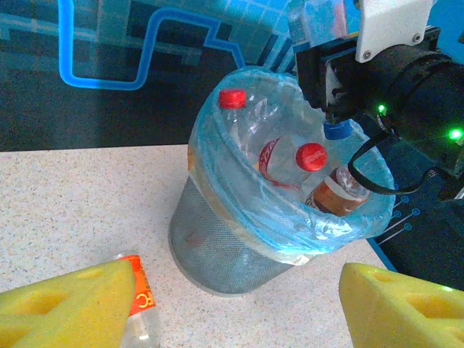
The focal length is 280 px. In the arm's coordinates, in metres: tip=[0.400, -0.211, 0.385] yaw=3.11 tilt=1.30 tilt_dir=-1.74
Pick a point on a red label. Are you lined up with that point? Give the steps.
Red label: at (143, 301)
Where the gripper would land, going straight down: below the image
Error right in the image ≈ 0.013 m
Error up in the image ≈ 0.102 m
Image right, in the arm's axes = (cos(yaw), sin(yaw)) = (cos(3.11), sin(3.11)) = (-1.000, 0.032)
Image up, in the arm's axes = (-sin(yaw), cos(yaw)) = (-0.032, -1.000)
Move = error right × image right + error up × image up = 0.013 × (-1.000, 0.032) + 0.102 × (-0.032, -1.000) = (-0.016, -0.102) m
Target = tip + move = (0.400, -0.211) + (-0.016, -0.102) = (0.384, -0.313) m
Length of the move = √((-0.016)² + (-0.102)²) = 0.103 m
Lined up (within 0.02 m)? 0.103 ≥ 0.02, so no
